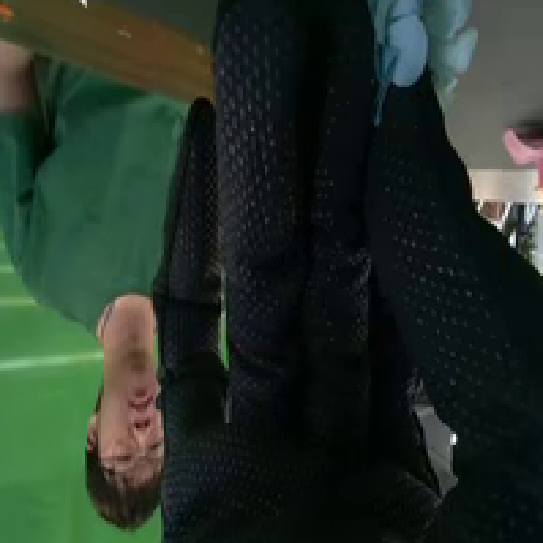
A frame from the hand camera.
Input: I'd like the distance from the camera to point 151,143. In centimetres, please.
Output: ~69.7 cm
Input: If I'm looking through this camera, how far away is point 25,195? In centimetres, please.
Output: ~67.5 cm
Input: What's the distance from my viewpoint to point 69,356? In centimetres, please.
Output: ~107.8 cm
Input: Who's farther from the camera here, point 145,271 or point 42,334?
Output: point 42,334
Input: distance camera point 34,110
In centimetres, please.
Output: ~68.3 cm
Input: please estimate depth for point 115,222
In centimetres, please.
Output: ~68.7 cm
